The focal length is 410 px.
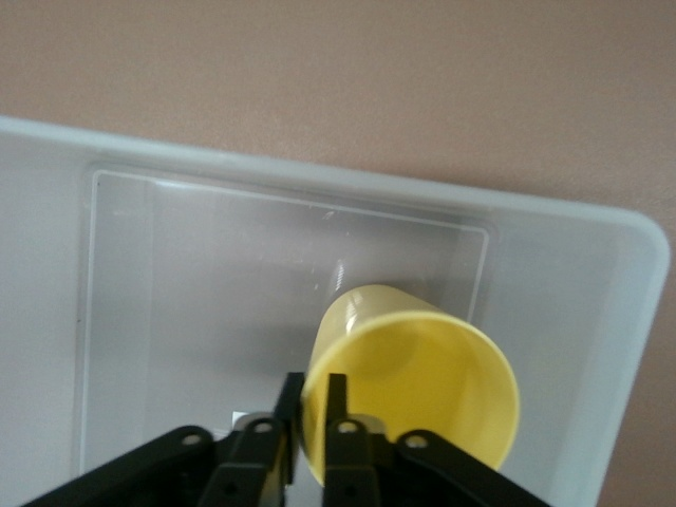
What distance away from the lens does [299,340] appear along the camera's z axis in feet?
0.75

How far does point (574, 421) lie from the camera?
0.463 ft

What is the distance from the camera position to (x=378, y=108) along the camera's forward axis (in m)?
0.21

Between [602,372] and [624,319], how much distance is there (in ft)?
0.06

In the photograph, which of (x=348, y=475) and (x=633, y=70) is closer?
(x=348, y=475)

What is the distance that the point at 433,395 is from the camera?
198 mm

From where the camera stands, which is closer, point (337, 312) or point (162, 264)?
point (337, 312)

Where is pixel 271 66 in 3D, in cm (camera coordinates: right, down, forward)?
(-3.5, -9.7, 20.6)

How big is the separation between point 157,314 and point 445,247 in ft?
0.53

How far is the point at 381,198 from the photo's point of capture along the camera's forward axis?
212 mm

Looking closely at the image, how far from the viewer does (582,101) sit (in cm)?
20.6

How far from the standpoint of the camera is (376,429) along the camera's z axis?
0.435ft

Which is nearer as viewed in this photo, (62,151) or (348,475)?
(348,475)

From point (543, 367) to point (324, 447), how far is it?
16.7 centimetres

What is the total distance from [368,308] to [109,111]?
16.9cm

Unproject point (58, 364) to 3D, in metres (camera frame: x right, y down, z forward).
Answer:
(-0.159, 0.060, 0.227)

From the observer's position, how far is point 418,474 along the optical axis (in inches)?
4.04
